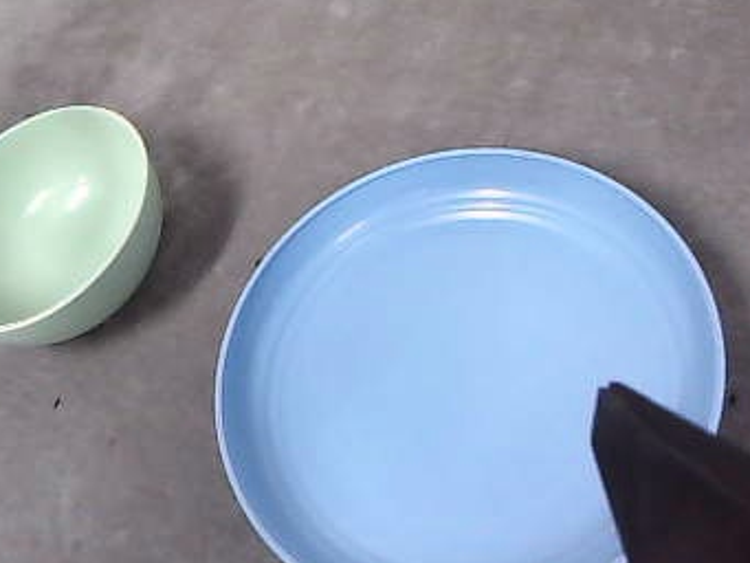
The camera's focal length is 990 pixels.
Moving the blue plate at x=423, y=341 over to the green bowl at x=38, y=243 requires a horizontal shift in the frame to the left.
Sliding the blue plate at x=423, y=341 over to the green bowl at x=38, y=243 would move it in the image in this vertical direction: up.
